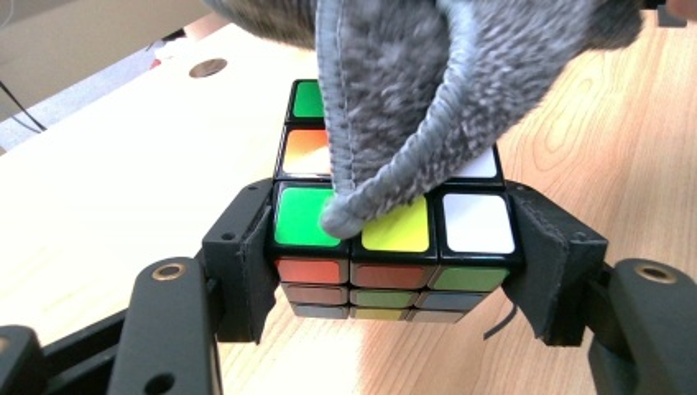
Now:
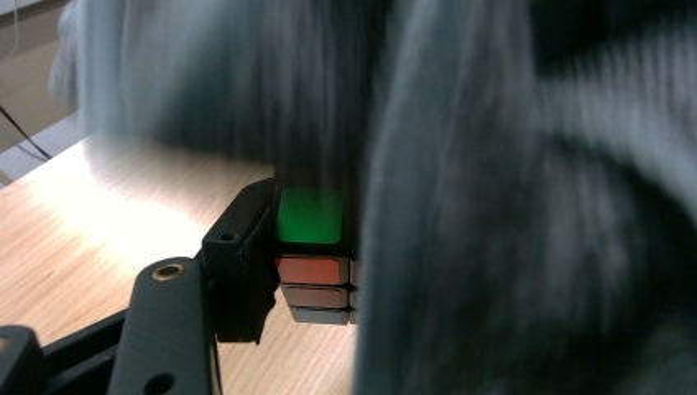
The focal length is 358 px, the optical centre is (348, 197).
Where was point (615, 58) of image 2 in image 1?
moved
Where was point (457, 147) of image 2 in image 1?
moved
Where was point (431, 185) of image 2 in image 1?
moved
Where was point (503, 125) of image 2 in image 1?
moved
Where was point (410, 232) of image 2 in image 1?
moved
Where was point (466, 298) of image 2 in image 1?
moved
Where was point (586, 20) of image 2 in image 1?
moved
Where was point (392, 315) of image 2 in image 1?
moved
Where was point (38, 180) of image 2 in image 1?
[32, 152]
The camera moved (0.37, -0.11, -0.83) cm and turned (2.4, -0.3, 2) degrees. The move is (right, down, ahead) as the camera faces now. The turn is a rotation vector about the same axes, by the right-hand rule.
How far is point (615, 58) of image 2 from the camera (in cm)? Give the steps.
Same point in image 1: it moved, so can't triangulate
Depth ≈ 6.0 cm
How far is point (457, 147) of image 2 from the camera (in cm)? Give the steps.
Same point in image 1: it moved, so can't triangulate
Depth ≈ 6.0 cm
